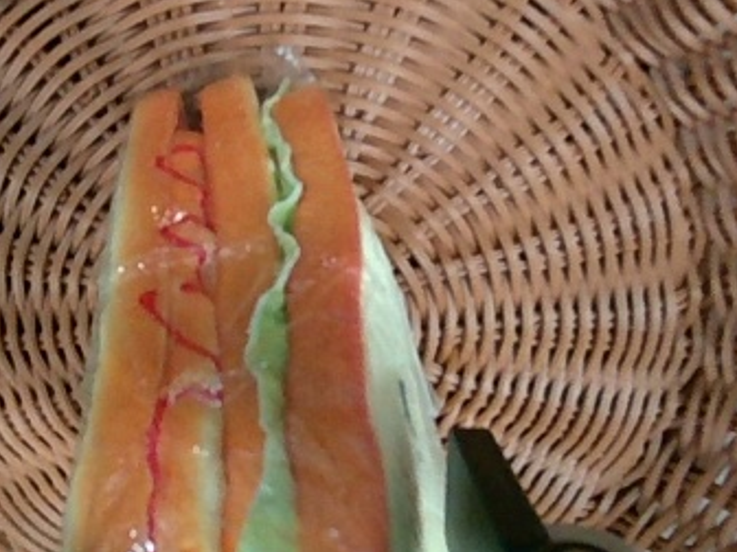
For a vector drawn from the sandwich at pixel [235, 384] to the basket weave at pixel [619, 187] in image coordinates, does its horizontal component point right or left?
right
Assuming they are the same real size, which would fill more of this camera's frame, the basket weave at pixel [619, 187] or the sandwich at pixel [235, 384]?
the sandwich
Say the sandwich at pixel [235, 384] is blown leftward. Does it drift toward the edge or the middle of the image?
the edge
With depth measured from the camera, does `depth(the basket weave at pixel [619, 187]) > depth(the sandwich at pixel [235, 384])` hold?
yes
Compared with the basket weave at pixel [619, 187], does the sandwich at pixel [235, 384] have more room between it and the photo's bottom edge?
no
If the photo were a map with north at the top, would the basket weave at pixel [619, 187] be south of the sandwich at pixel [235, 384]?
no
